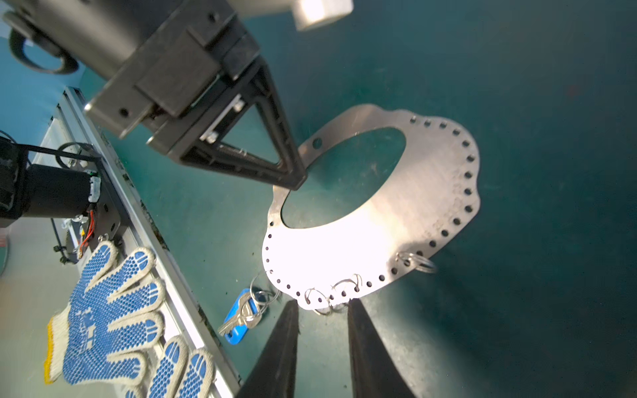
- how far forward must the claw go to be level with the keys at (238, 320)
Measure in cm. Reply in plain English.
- In the gripper's forward direction, the gap from the tips to the keys at (238, 320) measures 5.6cm.
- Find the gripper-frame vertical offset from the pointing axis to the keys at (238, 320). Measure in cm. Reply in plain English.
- The gripper's vertical error to the keys at (238, 320), expressed in its own frame, is 9.2cm down.
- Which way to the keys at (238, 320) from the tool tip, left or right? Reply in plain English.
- Relative to the gripper, the keys at (238, 320) is on the left.
